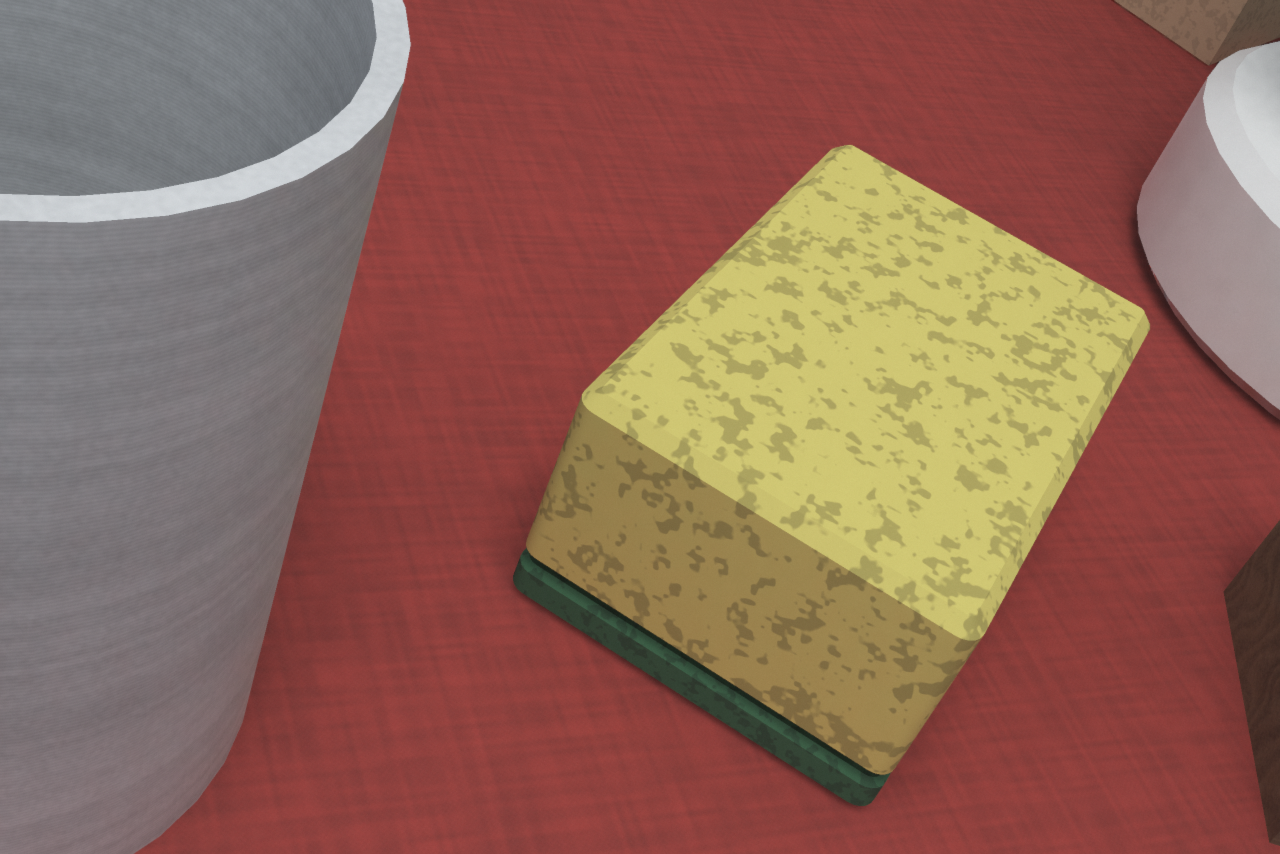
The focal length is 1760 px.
Distance between pixel (549, 197) and the sponge at (829, 465) please
I need it in centimeters.

I get 10.7 cm.

Work out how far pixel (725, 213) is from pixel (92, 689). I need it in centimeters.

~18.0 cm

Depth of pixel (549, 197) from the viewer, in centimeters?

I'd estimate 30.6 cm.

Which one is less deep in the scene, pixel (280, 34) or the sponge at (829, 465)?

It's pixel (280, 34).

